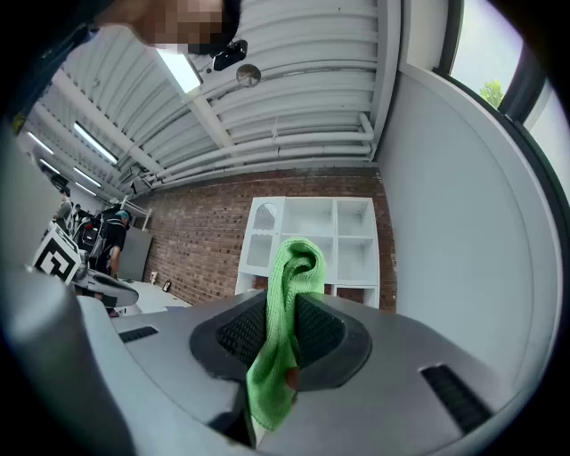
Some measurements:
> Who's closer to the camera, pixel 196,232 or pixel 183,188?
Pixel 196,232
> Work out how far pixel 244,150 is from the camera's viewpoint. Report lengths in metres.
About 1.39m
> Need the farther of pixel 360,258 and pixel 175,162 from the camera.
Pixel 175,162
> how far away is pixel 321,165 from the camera in this shot
Report lengths in metres.
About 1.56m
> I'd like the distance from the camera to pixel 358,235. Report lengths in metres.
About 1.12m
